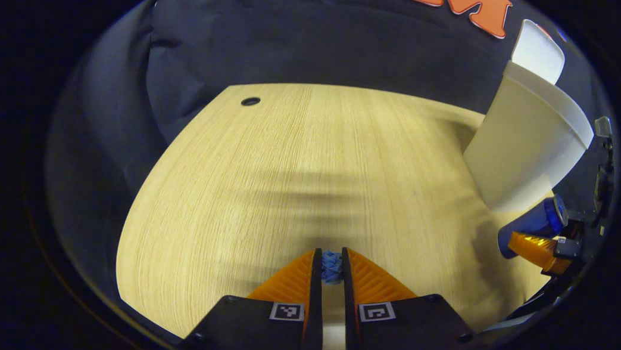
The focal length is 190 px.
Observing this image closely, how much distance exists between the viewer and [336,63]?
0.398 metres

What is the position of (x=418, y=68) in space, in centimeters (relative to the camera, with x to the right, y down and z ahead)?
(28.5, -32.9, 37.9)

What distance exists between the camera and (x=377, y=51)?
0.364 metres

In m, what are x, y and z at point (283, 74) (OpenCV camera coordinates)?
(-0.076, -0.286, 0.420)

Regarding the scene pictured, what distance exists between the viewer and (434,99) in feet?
1.462

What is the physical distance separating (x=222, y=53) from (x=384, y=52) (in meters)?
0.409

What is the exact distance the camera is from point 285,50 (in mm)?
361

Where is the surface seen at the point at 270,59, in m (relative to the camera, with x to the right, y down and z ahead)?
(-0.106, -0.314, 0.379)

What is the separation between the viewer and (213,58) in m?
0.347

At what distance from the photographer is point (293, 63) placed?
1.290 feet

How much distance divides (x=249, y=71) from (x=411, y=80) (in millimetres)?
442

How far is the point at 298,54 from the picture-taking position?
37.2cm

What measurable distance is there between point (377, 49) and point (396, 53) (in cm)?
5.5

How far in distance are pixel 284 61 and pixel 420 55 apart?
35.4 centimetres

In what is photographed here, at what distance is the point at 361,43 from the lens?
0.348m

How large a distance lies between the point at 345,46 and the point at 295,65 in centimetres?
13.5

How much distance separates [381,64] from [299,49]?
22.0cm

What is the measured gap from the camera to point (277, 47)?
13.78 inches
